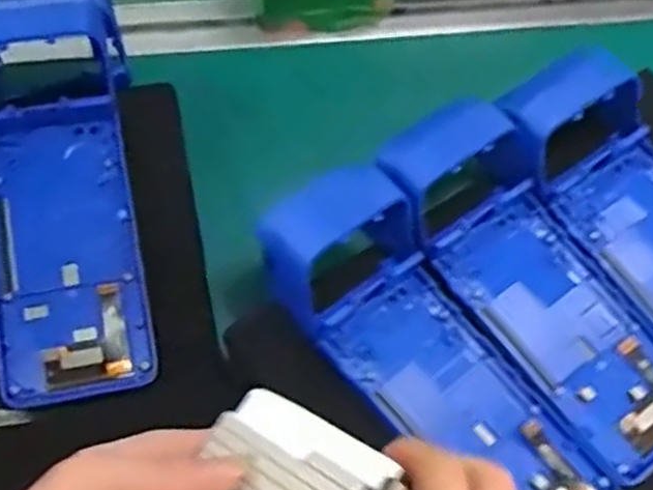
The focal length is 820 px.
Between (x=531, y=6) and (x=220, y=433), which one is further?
(x=531, y=6)

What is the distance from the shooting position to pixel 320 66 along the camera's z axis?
59.0 cm

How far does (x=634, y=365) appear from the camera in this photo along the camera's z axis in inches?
18.60

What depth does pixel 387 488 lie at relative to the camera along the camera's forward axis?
0.281 metres

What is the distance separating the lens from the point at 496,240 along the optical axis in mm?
488

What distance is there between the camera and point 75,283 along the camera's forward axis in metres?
0.444

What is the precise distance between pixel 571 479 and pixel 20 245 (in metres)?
0.323

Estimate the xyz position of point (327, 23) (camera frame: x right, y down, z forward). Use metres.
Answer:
(0.000, -0.149, 0.562)

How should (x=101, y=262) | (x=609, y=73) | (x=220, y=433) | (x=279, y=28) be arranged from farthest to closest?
(x=279, y=28), (x=609, y=73), (x=101, y=262), (x=220, y=433)

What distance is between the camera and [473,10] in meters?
0.591

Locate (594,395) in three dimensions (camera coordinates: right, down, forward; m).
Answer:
(0.148, 0.083, 0.458)

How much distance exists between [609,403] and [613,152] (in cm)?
15.9

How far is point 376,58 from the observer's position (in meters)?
0.596

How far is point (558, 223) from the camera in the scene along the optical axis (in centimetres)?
50.0

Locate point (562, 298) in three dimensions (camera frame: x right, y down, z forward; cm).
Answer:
(13.7, 3.2, 48.2)

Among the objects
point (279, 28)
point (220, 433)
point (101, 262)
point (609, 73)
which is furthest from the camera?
point (279, 28)

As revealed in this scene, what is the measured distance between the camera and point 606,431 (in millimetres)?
450

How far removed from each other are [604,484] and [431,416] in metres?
0.100

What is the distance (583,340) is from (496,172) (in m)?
0.109

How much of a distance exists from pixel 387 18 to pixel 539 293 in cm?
22.2

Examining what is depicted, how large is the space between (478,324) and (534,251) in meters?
0.062

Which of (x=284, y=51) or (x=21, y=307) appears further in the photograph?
(x=284, y=51)

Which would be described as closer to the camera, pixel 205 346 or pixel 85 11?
pixel 205 346
